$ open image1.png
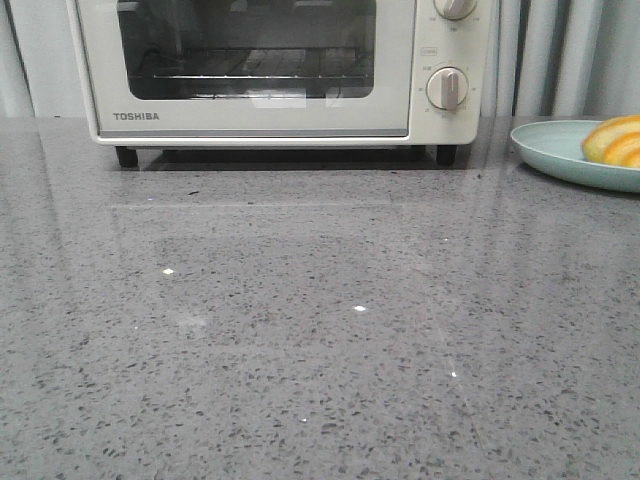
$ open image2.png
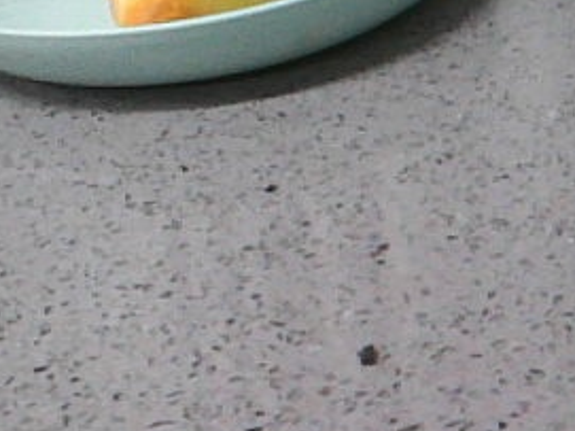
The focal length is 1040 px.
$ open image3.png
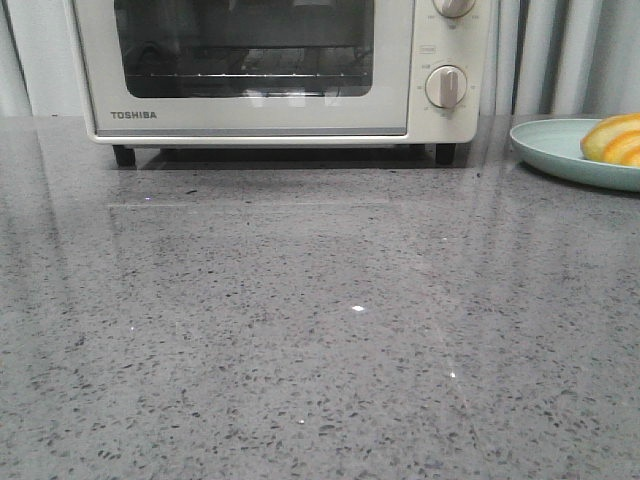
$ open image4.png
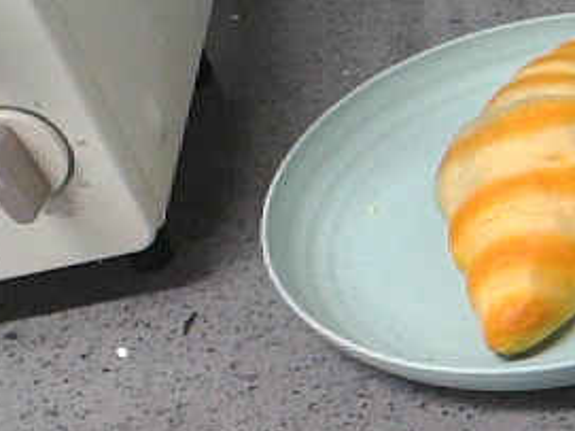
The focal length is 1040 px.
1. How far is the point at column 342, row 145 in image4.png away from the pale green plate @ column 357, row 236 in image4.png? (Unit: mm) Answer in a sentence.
A string stretched from the point at column 342, row 145 in image4.png to the pale green plate @ column 357, row 236 in image4.png would measure 49 mm.
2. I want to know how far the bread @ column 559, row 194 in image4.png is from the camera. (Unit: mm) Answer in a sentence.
The bread @ column 559, row 194 in image4.png has a depth from the camera of 327 mm.
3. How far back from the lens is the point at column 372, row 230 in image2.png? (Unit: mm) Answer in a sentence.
In camera coordinates, the point at column 372, row 230 in image2.png has a depth of 237 mm.
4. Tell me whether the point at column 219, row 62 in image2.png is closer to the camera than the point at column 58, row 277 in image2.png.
no
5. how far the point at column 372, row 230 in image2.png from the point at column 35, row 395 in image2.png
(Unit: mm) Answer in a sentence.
A straight line from the point at column 372, row 230 in image2.png to the point at column 35, row 395 in image2.png would be 82 mm long.
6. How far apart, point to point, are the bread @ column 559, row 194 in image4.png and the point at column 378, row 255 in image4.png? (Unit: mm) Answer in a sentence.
The distance from the bread @ column 559, row 194 in image4.png to the point at column 378, row 255 in image4.png is 84 mm.
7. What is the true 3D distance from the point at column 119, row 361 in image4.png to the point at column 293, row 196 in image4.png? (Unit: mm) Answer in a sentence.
Measured in 3D, the distance from the point at column 119, row 361 in image4.png to the point at column 293, row 196 in image4.png is 92 mm.
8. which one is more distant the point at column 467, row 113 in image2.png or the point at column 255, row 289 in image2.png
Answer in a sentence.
Looking at the point at column 467, row 113 in image2.png and the point at column 255, row 289 in image2.png, the one further back is the point at column 467, row 113 in image2.png.
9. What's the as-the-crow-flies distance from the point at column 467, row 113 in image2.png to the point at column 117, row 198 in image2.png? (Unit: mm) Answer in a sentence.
As the crow flies, the point at column 467, row 113 in image2.png to the point at column 117, row 198 in image2.png is 93 mm.
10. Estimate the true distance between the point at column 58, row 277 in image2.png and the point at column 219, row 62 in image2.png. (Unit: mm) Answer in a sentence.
The real-world distance between the point at column 58, row 277 in image2.png and the point at column 219, row 62 in image2.png is approximately 84 mm.
